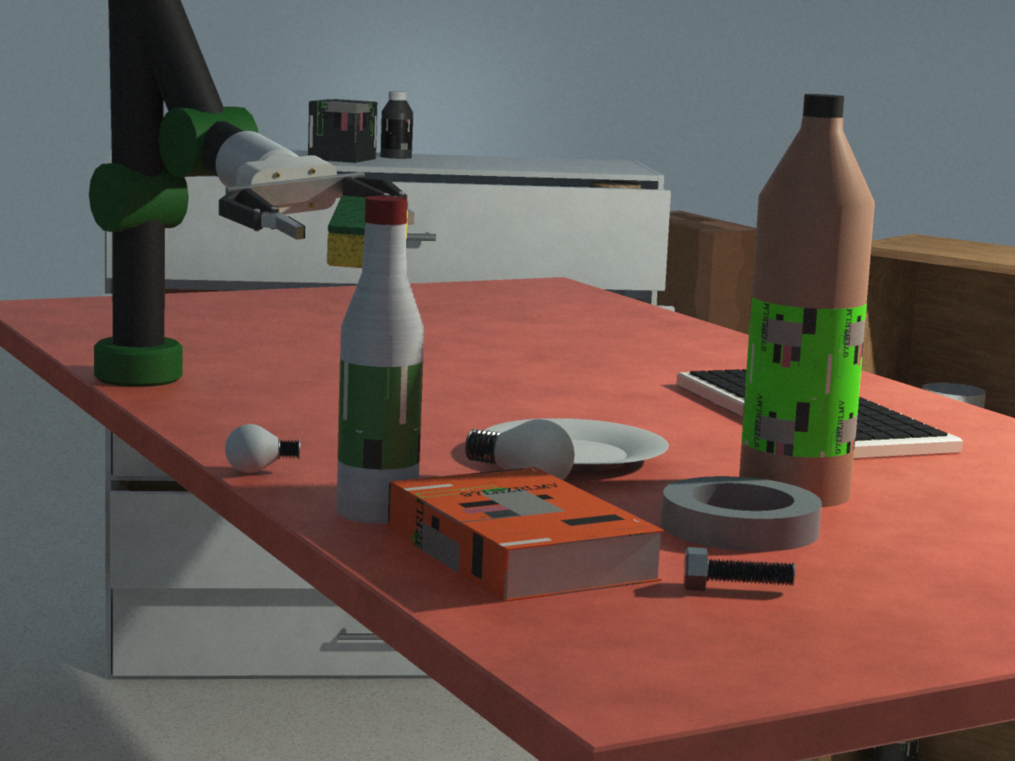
> How much more distant than the book at column 523, row 533 is the bulb at column 257, row 448? Report lengths in m.
About 0.23 meters
> How much more distant than the bolt at column 732, row 571 is the spot at column 183, row 295? Report lengths in m.
About 1.03 meters
> How much more distant than the spot at column 441, row 606 is the spot at column 696, row 464? Report lengths in m.
About 0.38 meters
> The spot at column 321, row 685 is less than 6 meters from camera, true? Reply YES or NO.
YES
